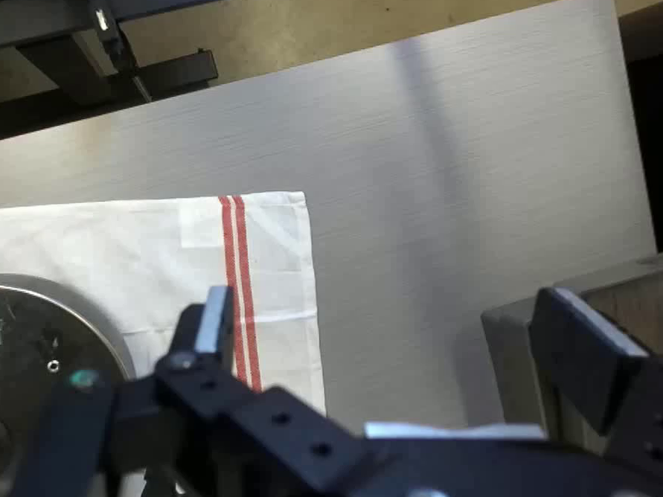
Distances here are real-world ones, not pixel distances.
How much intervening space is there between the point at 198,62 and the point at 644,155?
3.415ft

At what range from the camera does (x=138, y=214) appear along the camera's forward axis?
0.543m

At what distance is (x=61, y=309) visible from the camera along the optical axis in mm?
427

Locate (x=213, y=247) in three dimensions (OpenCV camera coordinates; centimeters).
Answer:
(-12.4, -0.1, 56.4)

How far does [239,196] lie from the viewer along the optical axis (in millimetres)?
571

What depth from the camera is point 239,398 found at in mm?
100

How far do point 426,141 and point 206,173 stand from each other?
0.247 metres

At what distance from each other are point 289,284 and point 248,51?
3.575 feet

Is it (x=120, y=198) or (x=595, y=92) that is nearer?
(x=120, y=198)

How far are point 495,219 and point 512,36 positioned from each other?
8.16 inches

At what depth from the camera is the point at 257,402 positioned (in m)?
0.095

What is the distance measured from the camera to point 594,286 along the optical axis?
0.593m

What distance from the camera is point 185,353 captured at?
11.5cm

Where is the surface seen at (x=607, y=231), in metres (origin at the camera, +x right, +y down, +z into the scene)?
(0.330, -0.021, 0.692)

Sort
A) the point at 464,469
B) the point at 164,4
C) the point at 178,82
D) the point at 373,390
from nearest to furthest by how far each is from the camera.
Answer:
the point at 464,469 < the point at 164,4 < the point at 373,390 < the point at 178,82

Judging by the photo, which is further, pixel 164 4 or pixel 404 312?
pixel 404 312

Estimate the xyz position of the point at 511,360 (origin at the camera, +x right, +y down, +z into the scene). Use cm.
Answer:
(19.3, 12.1, 61.4)

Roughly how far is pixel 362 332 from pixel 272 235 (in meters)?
0.151

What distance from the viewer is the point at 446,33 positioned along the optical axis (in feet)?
2.037

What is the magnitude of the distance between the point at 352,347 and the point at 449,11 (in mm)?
1324

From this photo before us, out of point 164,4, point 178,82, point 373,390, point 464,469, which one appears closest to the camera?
point 464,469

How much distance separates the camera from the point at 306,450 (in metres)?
0.084

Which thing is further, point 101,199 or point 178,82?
point 178,82
